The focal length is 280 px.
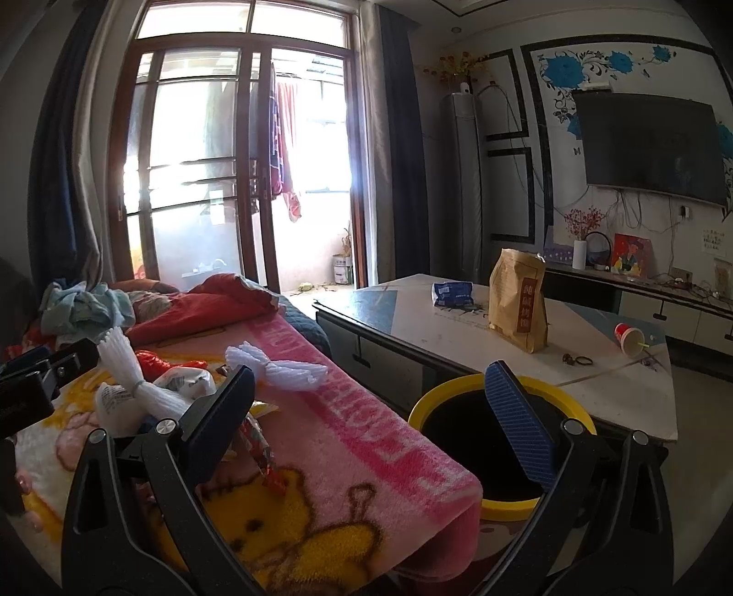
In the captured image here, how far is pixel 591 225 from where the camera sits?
1510 millimetres

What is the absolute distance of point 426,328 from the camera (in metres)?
0.859

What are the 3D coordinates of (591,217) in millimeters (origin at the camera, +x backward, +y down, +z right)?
(-1498, -533, 1608)

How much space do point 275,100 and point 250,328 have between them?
2.356 meters

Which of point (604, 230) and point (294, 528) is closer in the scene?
point (294, 528)

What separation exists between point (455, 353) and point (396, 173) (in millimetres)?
1536

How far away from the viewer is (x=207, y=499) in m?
0.168

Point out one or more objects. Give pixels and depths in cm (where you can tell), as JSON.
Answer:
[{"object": "TV", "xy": [650, 146]}, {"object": "blue packet", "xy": [451, 293], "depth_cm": 104.8}, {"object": "brown paper bag", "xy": [517, 302], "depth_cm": 65.1}, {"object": "low table", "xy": [458, 334], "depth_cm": 80.4}, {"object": "tipped red cup", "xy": [630, 337]}, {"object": "yellow-rimmed bin", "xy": [458, 440]}]

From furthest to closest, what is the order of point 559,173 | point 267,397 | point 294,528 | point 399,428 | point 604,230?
point 559,173, point 604,230, point 267,397, point 399,428, point 294,528

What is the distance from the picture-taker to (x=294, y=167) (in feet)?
7.565

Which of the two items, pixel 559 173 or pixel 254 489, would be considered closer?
pixel 254 489

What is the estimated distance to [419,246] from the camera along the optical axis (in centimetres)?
213.5

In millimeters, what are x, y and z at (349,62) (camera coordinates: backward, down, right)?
(-1750, -1878, -138)

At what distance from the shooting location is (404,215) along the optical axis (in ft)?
6.530

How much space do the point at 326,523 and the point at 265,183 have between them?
1.846 meters

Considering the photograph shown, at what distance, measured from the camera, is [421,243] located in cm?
214.2

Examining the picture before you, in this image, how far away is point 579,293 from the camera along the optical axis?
56.29 inches

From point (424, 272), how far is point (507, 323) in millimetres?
1541
